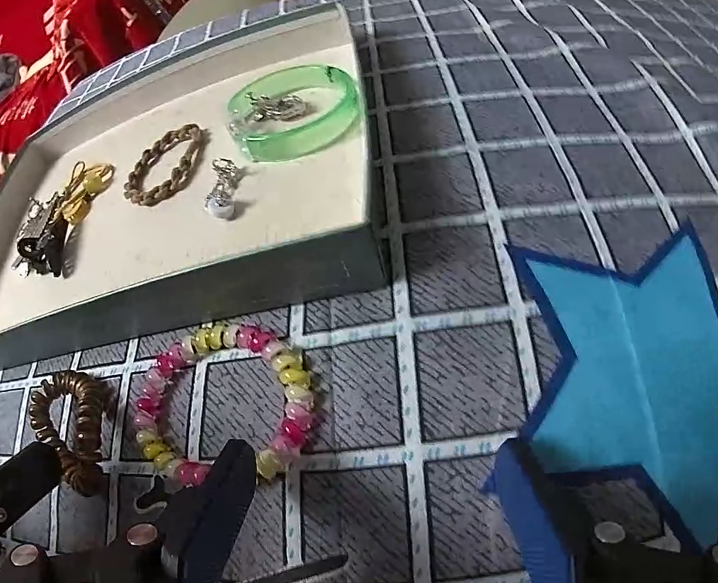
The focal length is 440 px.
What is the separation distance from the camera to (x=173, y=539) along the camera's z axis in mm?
65

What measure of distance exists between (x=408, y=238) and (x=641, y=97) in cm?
16.4

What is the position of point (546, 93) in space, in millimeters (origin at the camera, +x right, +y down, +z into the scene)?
(98, -108, 201)

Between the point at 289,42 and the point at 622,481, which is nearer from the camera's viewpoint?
the point at 622,481

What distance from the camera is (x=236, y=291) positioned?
15.0 centimetres

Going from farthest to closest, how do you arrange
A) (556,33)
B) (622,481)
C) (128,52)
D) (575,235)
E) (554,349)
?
(128,52) > (556,33) > (575,235) > (554,349) > (622,481)

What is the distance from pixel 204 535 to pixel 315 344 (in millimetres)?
87

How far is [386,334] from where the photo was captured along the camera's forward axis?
0.147m

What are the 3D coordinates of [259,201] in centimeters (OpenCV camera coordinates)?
(-4.6, -4.2, 19.6)

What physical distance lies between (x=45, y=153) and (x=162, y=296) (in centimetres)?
28.7

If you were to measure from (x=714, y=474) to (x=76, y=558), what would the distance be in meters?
0.173

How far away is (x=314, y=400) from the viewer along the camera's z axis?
0.139 metres

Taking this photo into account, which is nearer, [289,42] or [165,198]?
[165,198]

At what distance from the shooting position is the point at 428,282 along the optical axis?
0.155 metres

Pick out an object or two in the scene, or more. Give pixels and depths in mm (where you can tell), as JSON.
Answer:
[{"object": "checked cloth", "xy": [598, 137], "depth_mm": 177}, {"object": "pink-and-yellow bead bracelet", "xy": [230, 399]}]

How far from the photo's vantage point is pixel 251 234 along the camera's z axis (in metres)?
0.185

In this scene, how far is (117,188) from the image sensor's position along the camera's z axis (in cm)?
23.7

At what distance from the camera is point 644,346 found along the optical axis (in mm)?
124
